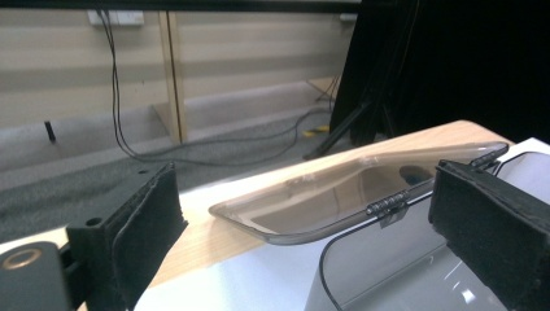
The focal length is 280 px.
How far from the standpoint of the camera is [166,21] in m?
1.074

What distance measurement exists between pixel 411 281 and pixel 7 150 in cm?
168.1

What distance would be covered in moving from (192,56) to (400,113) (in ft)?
3.395

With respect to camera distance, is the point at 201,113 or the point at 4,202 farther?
the point at 201,113

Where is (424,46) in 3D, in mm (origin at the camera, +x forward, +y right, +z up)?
(1209, 645, 475)

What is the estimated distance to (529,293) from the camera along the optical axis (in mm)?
63

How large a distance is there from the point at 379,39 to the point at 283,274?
1238 mm

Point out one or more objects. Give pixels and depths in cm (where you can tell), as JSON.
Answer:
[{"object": "hinge", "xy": [389, 205], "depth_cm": 15.5}, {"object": "lid", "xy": [336, 195]}]

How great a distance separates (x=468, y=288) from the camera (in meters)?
0.224

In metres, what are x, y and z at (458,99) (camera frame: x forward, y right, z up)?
(1.170, 0.766, 0.238)

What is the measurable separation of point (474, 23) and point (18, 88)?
1.646 m

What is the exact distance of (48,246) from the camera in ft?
0.188

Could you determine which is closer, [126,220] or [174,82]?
[126,220]

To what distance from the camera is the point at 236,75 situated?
54.45 inches

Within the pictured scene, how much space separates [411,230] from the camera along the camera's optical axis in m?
0.186

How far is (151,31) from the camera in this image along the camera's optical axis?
106.4cm

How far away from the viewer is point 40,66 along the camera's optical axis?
0.952m

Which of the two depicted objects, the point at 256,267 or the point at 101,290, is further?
the point at 256,267
